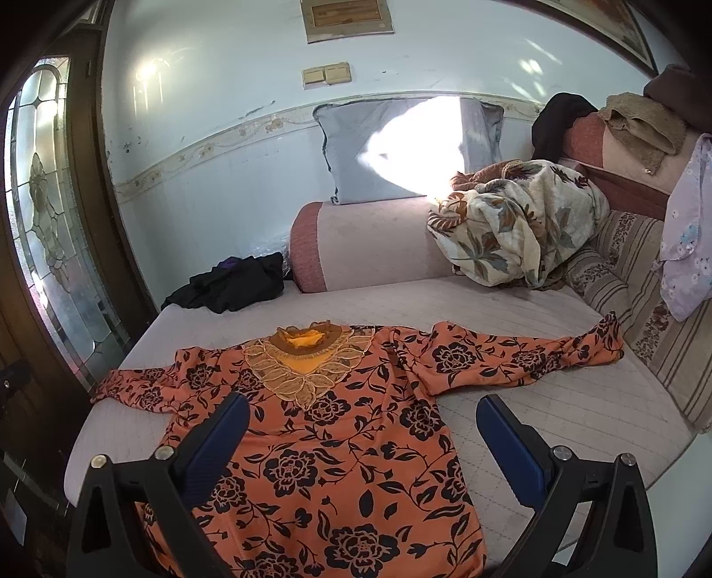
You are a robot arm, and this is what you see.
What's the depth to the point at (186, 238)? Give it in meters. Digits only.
0.960
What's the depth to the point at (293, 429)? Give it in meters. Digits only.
0.351
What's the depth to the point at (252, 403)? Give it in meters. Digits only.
0.395
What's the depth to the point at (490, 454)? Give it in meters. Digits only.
0.276
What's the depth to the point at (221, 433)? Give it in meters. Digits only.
0.084
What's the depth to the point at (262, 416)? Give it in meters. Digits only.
0.375
